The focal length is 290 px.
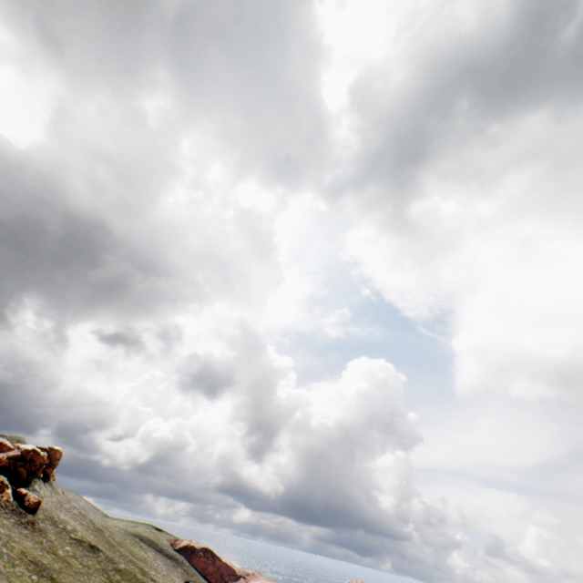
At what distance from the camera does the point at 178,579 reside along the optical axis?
76062mm

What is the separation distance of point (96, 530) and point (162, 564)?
21221 millimetres

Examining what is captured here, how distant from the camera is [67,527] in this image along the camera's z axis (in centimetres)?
6084

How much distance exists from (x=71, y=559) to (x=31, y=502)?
535 inches

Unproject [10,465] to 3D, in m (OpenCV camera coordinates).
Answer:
(-58.15, 35.90, 60.31)

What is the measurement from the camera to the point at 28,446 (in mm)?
65938

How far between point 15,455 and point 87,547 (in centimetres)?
2437

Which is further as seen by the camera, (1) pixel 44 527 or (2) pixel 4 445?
(2) pixel 4 445

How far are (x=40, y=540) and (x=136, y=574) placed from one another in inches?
943

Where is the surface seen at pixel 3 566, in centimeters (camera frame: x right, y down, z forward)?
(-3857, 3675, 3900)

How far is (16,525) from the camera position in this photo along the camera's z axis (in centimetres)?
5066

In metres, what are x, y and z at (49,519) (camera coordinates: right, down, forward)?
(-48.67, 45.92, 58.66)

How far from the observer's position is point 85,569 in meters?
52.5

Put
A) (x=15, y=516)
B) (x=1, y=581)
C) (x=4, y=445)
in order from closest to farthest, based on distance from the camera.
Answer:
(x=1, y=581)
(x=15, y=516)
(x=4, y=445)

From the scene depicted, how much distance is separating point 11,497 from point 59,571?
18.3 m

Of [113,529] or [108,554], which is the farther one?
[113,529]

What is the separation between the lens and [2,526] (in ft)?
156

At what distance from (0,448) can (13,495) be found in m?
12.4

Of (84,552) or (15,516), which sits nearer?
(15,516)

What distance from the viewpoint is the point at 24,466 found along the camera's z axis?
2458 inches

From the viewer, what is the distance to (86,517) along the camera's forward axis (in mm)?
73875

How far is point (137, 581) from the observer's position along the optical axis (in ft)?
200

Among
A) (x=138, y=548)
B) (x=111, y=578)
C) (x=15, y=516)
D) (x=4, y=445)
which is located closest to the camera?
(x=15, y=516)
